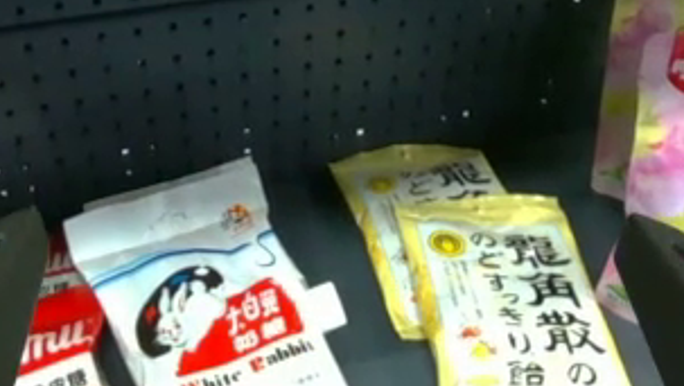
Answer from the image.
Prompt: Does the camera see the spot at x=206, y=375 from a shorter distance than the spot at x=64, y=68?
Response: yep

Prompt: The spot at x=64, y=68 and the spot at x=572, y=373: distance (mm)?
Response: 396 mm

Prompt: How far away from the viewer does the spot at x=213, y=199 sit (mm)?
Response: 521 mm

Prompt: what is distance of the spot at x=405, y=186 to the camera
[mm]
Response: 599 mm

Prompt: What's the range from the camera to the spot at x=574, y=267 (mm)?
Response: 546 mm

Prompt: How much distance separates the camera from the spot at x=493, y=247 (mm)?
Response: 549 mm

